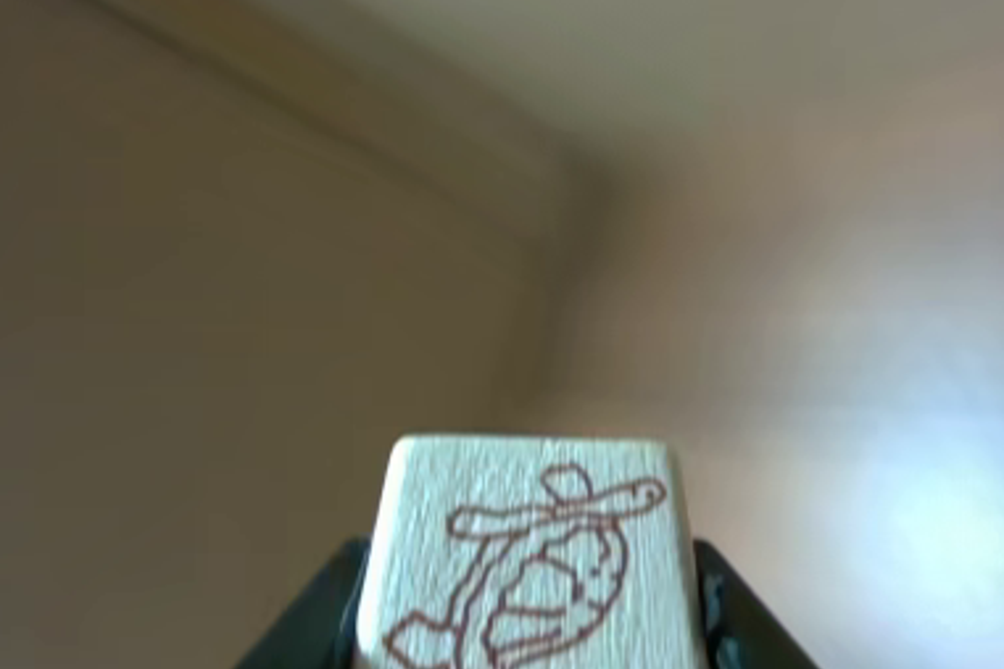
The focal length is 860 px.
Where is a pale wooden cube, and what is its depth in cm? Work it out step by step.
Location: (530, 636)
Opposite edges: (364, 588), (694, 588)
Size in the image = 694 − 364 = 330 px
Actual size ≈ 2.9 cm
Depth = focal length × actual size / size in the image = 860 × 2.9 / 330 = 7.6 cm
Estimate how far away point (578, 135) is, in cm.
84.3
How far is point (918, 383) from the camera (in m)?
0.527
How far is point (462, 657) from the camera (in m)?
0.071
